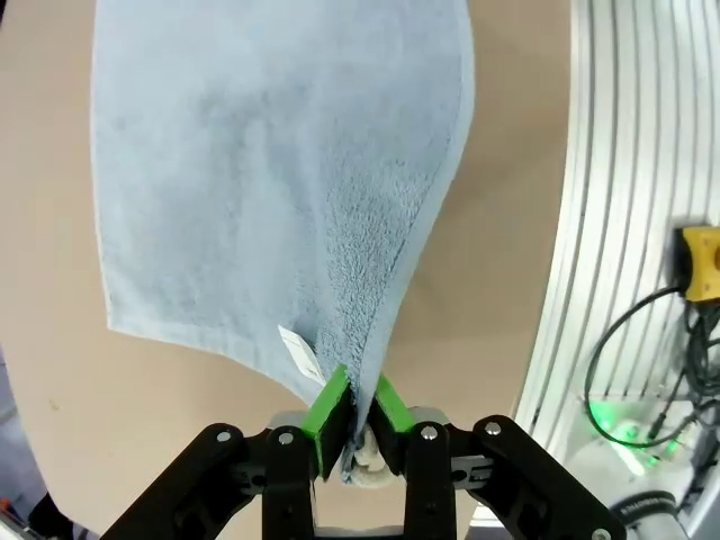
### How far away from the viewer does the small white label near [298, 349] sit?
11.8 inches

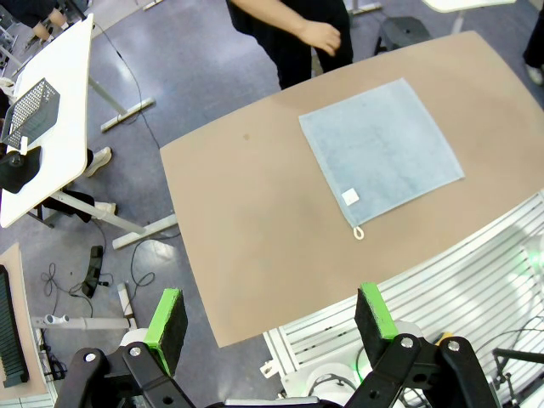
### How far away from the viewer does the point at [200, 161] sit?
33.3 inches

